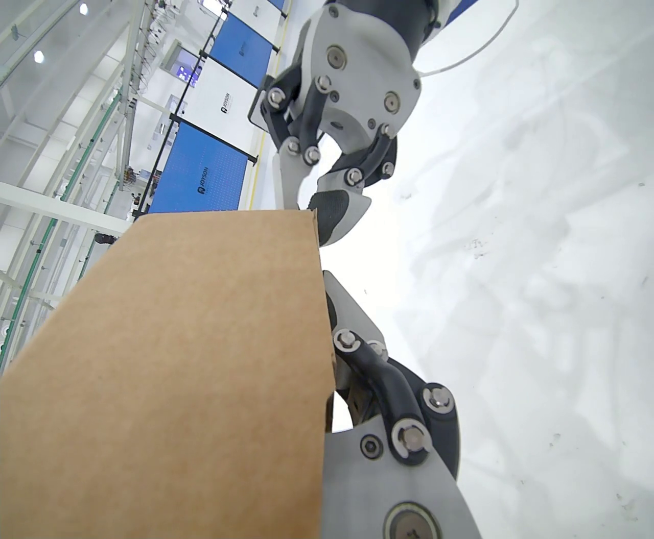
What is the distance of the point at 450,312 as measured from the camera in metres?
0.277

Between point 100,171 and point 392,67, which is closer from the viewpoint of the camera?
point 392,67

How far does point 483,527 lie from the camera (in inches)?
7.79

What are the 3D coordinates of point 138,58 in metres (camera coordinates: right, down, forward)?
(-3.715, -4.489, 4.605)

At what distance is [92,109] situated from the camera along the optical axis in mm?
4376

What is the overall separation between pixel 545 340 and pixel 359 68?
25.7 centimetres

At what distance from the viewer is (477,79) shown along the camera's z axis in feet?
1.034

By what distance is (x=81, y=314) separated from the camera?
67mm

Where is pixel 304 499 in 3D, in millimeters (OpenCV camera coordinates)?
(-3, 43, 46)

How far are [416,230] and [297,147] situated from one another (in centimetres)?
25.9

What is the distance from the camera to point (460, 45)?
349 millimetres

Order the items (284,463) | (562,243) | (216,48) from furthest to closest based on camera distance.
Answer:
(216,48) > (562,243) > (284,463)

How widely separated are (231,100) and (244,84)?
44.7 centimetres

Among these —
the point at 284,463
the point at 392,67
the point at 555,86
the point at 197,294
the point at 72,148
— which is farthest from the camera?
the point at 72,148

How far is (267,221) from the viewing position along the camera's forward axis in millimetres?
103

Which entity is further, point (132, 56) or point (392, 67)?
point (132, 56)

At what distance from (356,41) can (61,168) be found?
6.227 m

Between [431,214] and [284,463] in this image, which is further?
[431,214]

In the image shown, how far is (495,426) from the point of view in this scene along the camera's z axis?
217 mm

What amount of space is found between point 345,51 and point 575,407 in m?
0.297

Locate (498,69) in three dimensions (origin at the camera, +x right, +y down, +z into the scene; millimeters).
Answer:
(236, -271, 294)

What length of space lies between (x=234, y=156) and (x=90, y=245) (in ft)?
14.663

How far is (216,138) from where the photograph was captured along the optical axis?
3231 mm
